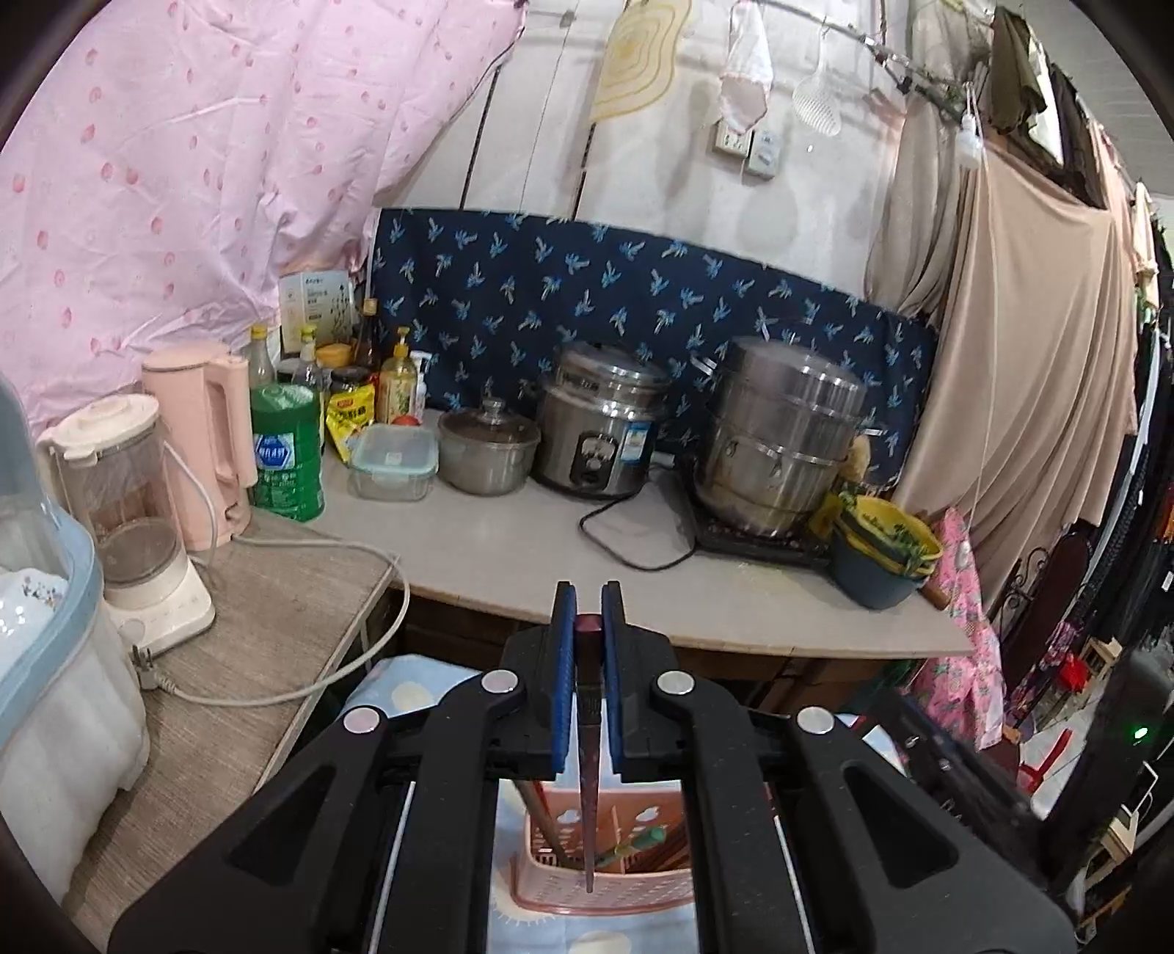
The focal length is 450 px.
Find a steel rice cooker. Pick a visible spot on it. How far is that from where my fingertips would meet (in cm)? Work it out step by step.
Where the fingertips would meet: pixel (587, 593), depth ≈ 13.1 cm
Steel rice cooker: pixel (602, 418), depth ≈ 77.5 cm
Forward = object depth − fingertip depth = 77.5 − 13.1 = 64.4 cm
Right of the fingertips ≈ 2.5 cm
Down from the fingertips ≈ -13.3 cm
Straight-line distance = √(forward² + right² + down²) = √(64.4² + 2.5² + (-13.3)²) = 65.8 cm
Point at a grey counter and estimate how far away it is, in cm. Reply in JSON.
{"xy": [513, 543], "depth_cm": 67.9}
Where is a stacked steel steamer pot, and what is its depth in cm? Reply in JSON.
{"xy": [785, 434], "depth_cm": 67.9}
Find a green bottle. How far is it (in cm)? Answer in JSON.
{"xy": [287, 456], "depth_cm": 51.7}
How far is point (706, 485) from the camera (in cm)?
80.6
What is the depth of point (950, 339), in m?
0.809
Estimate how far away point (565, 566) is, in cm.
65.5
